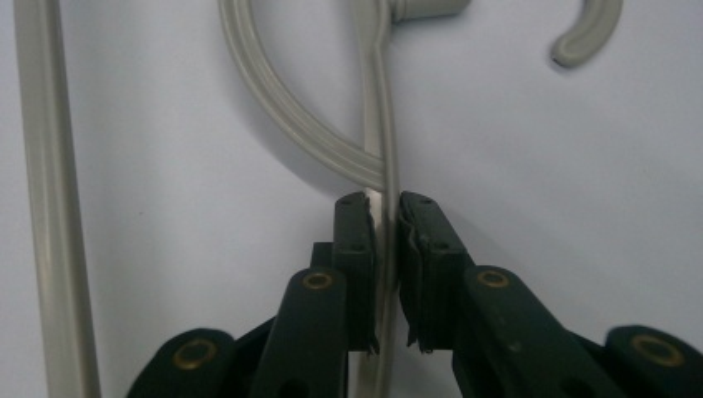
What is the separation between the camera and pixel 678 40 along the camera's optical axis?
4.90 inches

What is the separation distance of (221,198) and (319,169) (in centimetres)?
3.4

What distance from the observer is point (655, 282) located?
0.109m

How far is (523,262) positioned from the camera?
0.110 m

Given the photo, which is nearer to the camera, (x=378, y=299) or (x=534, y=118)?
(x=378, y=299)

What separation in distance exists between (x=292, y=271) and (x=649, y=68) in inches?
5.42

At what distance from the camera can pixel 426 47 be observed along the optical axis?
0.124m

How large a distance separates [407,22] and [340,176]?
0.221 ft

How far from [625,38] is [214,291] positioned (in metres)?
0.161

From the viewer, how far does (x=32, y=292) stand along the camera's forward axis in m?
0.096

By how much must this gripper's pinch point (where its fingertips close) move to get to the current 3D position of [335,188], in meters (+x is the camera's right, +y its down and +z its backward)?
(-0.013, -0.009, 0.016)

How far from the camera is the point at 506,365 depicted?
2.03 inches

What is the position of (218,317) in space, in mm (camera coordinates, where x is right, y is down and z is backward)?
(-40, 35, -107)

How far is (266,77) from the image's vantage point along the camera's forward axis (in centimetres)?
9.2

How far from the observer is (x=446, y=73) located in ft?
0.400

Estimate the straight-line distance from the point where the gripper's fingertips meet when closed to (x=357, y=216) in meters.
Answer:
0.029

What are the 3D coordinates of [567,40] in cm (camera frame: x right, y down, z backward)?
(7.5, -5.5, -12.4)

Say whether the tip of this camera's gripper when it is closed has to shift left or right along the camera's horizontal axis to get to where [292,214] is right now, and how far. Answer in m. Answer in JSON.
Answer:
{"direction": "left", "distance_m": 0.027}

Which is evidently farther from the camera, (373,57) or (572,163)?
(572,163)

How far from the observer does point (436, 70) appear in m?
0.122

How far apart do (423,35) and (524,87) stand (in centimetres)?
3.9

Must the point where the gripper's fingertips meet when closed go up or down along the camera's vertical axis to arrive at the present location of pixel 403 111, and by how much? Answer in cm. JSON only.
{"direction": "up", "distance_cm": 3.5}

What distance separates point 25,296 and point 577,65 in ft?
0.609

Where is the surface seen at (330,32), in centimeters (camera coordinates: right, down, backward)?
(-0.7, -5.8, -12.4)

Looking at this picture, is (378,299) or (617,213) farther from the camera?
(617,213)
